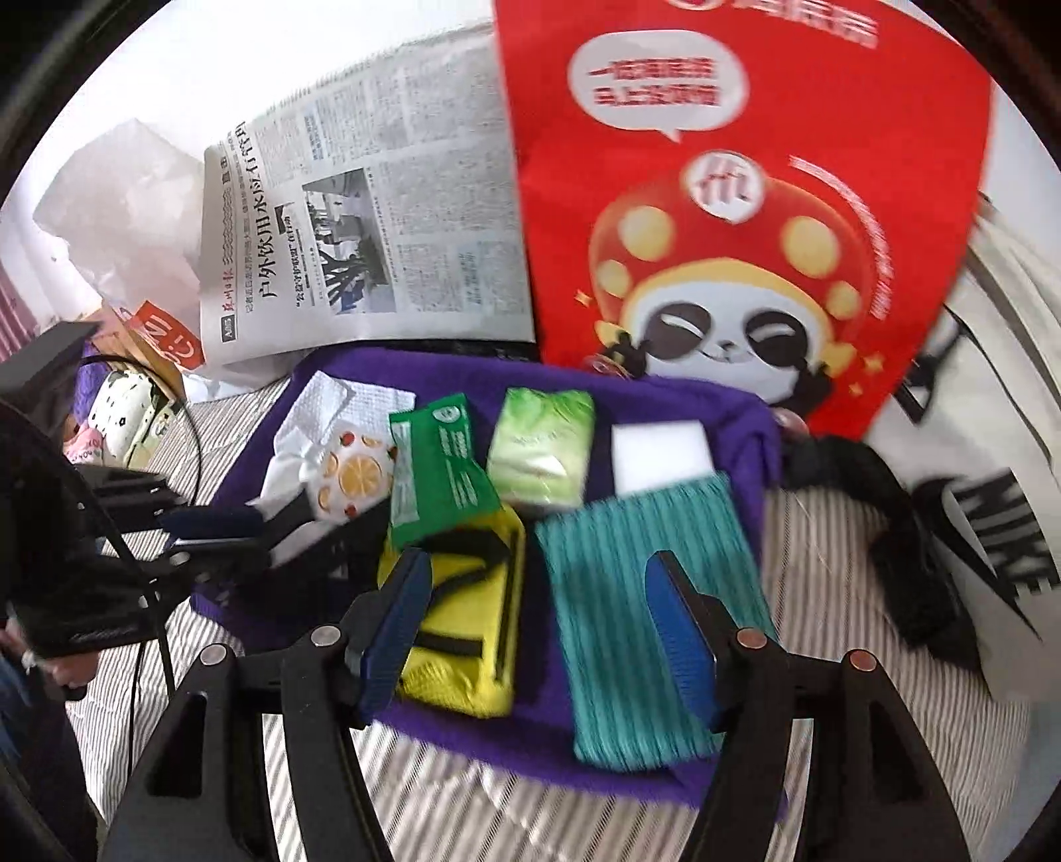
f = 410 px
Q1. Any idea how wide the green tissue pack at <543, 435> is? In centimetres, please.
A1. About 5.4 centimetres.

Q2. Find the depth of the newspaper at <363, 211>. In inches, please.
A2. 8.0 inches, roughly.

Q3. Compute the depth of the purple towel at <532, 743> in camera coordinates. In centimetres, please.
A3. The depth is 14.0 centimetres.

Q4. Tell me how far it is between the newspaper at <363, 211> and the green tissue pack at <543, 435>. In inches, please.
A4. Somewhere around 7.0 inches.

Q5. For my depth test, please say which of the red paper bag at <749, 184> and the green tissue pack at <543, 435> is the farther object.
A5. The green tissue pack sits farther back.

